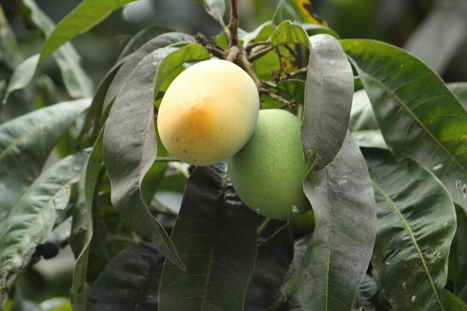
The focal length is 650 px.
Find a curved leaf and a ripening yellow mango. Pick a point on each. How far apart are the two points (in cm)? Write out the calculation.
Curved leaf: at (138, 146), depth ≈ 48.5 cm
Ripening yellow mango: at (208, 113), depth ≈ 47.6 cm
Offset across the image ≈ 5.8 cm
Depth offset = 48.5 - 47.6 = 0.9 cm
Straight-line distance = √(offset across the image² + depth offset²) = √(5.8² + 0.9²) = 5.9 cm
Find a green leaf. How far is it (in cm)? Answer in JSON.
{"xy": [326, 101], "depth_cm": 47.6}
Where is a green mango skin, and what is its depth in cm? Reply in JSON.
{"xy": [272, 167], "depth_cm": 51.9}
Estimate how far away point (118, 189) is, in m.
0.477
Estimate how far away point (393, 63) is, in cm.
58.4
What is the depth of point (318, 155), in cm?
46.2
